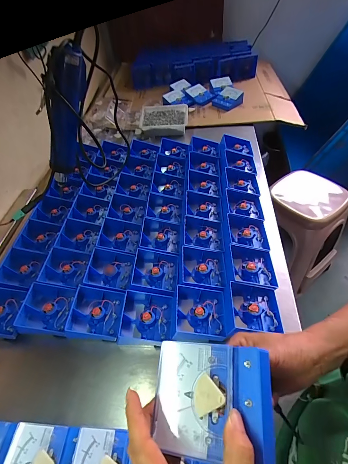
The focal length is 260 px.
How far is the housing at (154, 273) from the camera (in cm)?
56.4
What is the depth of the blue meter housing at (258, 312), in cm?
48.3
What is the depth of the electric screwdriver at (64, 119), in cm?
43.3
